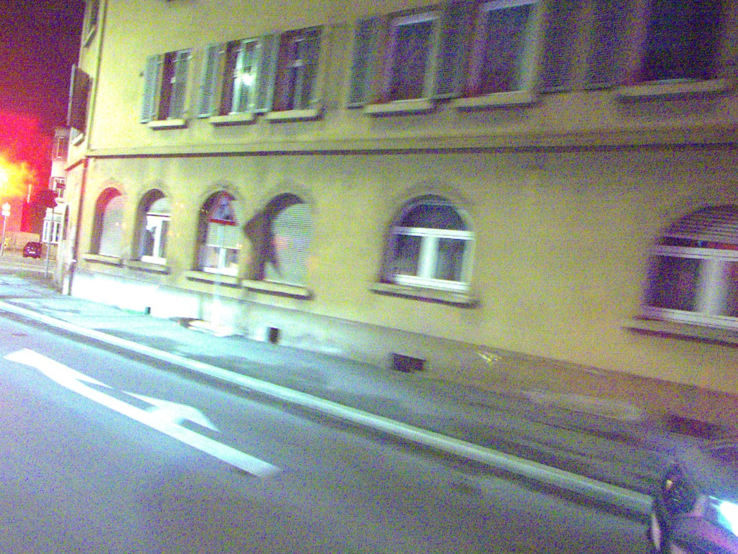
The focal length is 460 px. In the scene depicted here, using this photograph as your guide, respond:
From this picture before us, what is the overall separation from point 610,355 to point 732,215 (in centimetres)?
232

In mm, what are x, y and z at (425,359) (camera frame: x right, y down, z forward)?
(951, 1343, 7725)

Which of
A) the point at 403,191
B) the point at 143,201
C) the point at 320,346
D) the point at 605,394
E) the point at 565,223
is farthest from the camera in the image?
the point at 143,201

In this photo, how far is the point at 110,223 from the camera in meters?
12.1

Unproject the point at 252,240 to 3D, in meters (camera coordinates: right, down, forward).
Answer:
(-2.49, -0.75, 9.59)

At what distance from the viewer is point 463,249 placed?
8148 mm

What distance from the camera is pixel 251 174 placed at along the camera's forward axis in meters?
9.68

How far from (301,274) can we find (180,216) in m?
3.63

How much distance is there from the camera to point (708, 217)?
6.42 meters

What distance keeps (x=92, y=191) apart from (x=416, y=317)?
9.90 meters

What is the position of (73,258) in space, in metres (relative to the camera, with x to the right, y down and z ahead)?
(-8.30, -0.51, 12.35)

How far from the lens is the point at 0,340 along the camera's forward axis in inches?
263

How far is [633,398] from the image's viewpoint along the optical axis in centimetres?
640

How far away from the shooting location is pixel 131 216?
11.4 meters

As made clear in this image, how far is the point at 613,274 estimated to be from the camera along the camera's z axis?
6.65m

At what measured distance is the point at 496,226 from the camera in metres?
7.39

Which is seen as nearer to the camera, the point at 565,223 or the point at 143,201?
the point at 565,223

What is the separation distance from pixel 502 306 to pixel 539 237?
1.15 meters

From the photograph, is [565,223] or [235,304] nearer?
[565,223]

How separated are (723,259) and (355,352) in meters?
5.54

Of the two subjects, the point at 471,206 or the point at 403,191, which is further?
the point at 403,191

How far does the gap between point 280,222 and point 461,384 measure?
192 inches

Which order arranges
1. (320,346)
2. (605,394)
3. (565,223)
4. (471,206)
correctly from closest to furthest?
1. (605,394)
2. (565,223)
3. (471,206)
4. (320,346)
